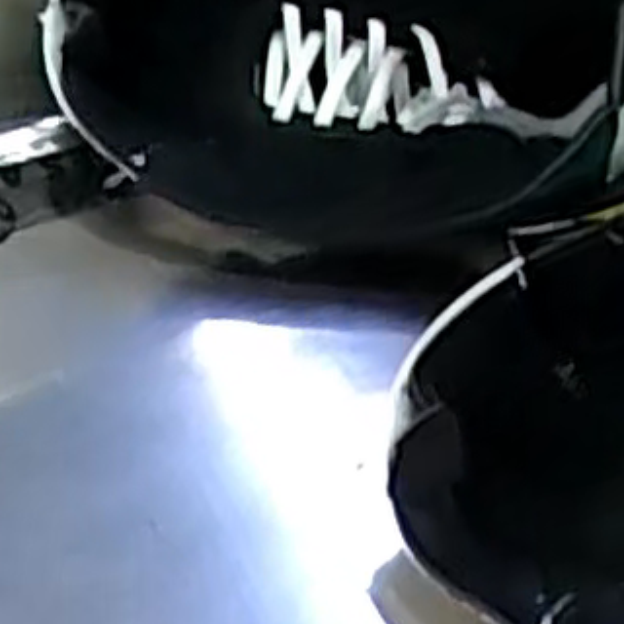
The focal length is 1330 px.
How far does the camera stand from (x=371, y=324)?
1.562 ft

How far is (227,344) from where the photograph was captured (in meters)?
0.463

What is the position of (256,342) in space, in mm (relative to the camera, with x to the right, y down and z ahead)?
(-20, 11, 465)

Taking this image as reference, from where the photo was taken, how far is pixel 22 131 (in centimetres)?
55.4

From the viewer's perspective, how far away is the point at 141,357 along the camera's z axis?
46.3 cm

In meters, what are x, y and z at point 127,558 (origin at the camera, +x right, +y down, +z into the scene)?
(-0.055, 0.073, 0.386)

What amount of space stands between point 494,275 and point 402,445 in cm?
5.8

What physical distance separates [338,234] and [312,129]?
44 mm

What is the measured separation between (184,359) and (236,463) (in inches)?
2.28

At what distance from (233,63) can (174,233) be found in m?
0.071

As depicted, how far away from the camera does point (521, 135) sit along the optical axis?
0.554 metres

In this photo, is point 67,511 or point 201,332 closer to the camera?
point 67,511

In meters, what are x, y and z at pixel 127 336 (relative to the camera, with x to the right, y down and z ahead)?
(-0.066, 0.009, 0.473)

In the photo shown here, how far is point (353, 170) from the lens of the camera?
524 mm

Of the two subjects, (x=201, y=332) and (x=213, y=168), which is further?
(x=213, y=168)

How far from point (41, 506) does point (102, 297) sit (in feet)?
0.373

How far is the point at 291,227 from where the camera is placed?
0.517 m

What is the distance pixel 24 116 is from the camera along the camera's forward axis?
1.838ft

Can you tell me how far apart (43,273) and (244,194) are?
84mm

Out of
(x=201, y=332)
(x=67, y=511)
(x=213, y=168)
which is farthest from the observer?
(x=213, y=168)

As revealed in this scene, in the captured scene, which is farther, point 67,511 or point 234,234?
point 234,234

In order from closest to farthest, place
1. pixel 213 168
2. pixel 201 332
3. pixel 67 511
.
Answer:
1. pixel 67 511
2. pixel 201 332
3. pixel 213 168

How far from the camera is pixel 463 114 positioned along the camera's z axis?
548 mm
